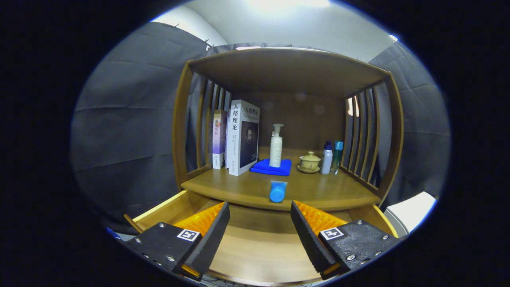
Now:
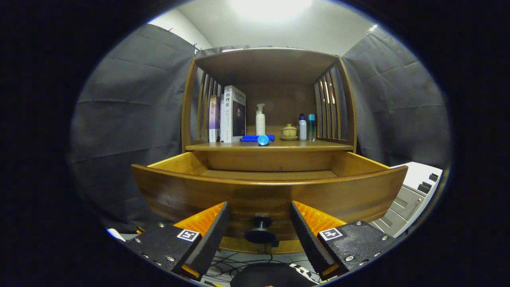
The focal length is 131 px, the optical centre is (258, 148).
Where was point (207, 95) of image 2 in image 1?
[210, 109]
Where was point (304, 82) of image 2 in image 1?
[334, 95]
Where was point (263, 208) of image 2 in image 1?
out of view
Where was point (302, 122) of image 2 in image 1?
[327, 152]
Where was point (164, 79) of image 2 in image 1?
[170, 79]
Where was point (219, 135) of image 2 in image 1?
[225, 162]
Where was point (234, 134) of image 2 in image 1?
[242, 165]
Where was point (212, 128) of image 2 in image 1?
[216, 152]
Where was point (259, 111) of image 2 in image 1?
[276, 134]
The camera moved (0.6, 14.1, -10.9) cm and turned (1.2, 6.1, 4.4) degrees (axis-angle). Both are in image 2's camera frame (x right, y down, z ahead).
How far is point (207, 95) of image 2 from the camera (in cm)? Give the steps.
Same point in image 1: (210, 109)
Lens distortion: too large to triangulate
Depth by eye ≈ 49.7 cm
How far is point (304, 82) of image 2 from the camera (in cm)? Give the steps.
Same point in image 1: (334, 95)
Lens distortion: too large to triangulate
Depth by eye ≈ 60.2 cm
